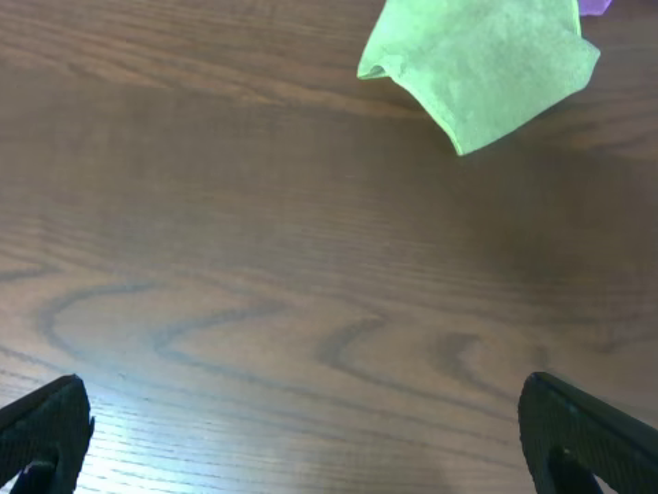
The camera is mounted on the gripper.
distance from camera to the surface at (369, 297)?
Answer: 37 centimeters
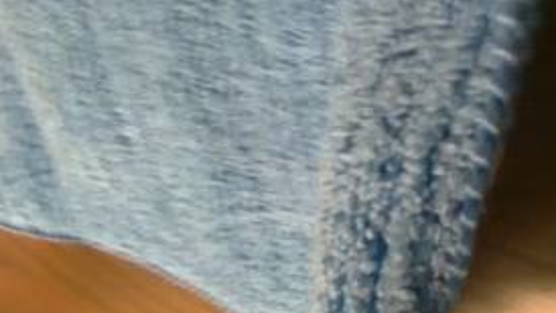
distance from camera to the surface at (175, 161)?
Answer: 13 centimeters
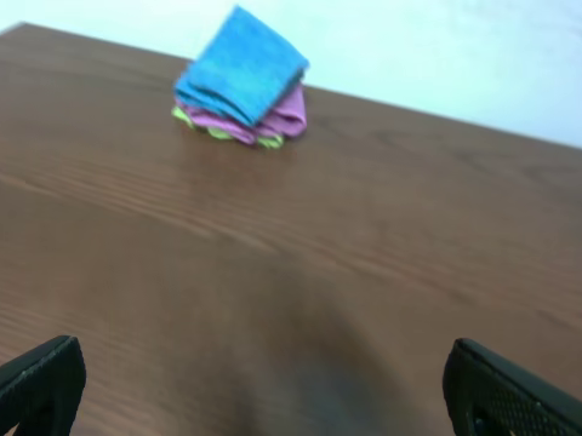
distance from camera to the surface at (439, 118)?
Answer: 62 centimeters
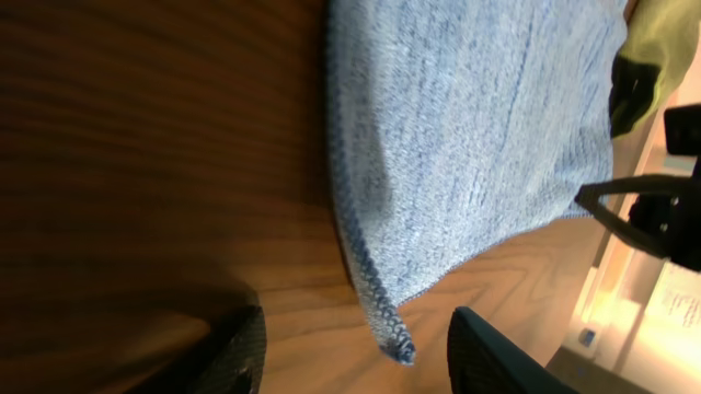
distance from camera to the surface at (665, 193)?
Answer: 27 centimeters
